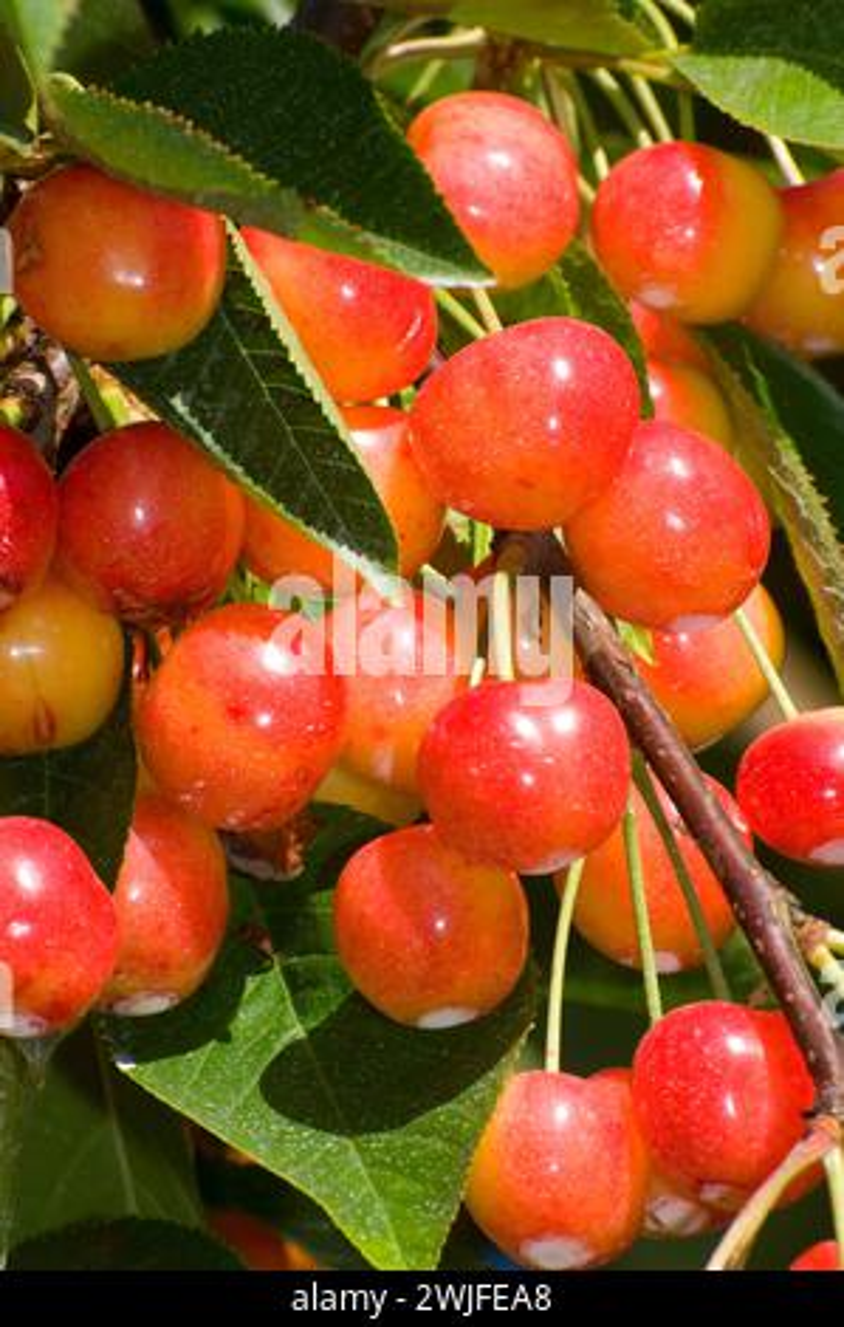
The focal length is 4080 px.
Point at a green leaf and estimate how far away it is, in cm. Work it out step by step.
Location: (331, 1079)
Endpoints: (201, 995), (461, 1175)
Size in pixels = sqrt((461 - 201)^2 + (1175 - 995)^2) = 316 px
True size ≈ 3.3 cm
Depth = focal length * true size / size in pixels = 4080 * 3.3 / 316 = 42.6 cm
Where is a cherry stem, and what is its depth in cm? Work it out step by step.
Location: (684, 882)
Endpoints: (639, 760), (726, 998)
Size in pixels = sqrt((726 - 639)^2 + (998 - 760)^2) = 253 px
True size ≈ 2.6 cm
Depth = focal length * true size / size in pixels = 4080 * 2.6 / 253 = 41.9 cm
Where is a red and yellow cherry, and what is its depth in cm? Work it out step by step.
Location: (526, 422)
Endpoints: (430, 481), (628, 362)
Size in pixels = sqrt((628 - 430)^2 + (481 - 362)^2) = 231 px
True size ≈ 2.2 cm
Depth = focal length * true size / size in pixels = 4080 * 2.2 / 231 = 38.9 cm
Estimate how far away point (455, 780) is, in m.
0.392
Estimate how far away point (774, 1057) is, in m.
0.403
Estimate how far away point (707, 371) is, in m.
0.490
